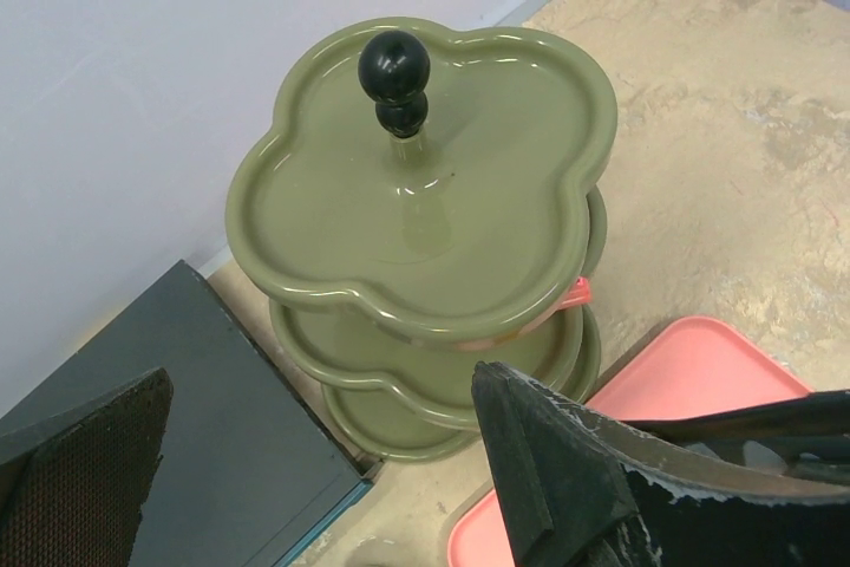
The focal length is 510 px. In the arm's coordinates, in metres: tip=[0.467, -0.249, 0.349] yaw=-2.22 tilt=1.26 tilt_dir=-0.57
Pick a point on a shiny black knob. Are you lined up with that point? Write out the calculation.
Shiny black knob: at (392, 71)
Spot straight below the gripper: (431, 466)
Offset right in the image ≈ 0.021 m (measured in the arm's xy plane; from this camera angle, the point appears left of the landing spot)
Offset up in the image ≈ 0.123 m
Image right, in the arm's axes = (cos(yaw), sin(yaw)) = (cos(-2.22), sin(-2.22)) = (-0.605, -0.797)
Image up, in the arm's axes = (-sin(yaw), cos(yaw)) = (0.797, -0.605)
Move = offset right × image right + offset up × image up = 0.021 × (-0.605, -0.797) + 0.123 × (0.797, -0.605) = (0.085, -0.091) m
New position = tip + move = (0.467, -0.249) + (0.085, -0.091) = (0.552, -0.340) m
Length of the move = √(0.085² + (-0.091)²) = 0.125 m
Lined up (within 0.02 m)? 0.125 ≥ 0.02, so no
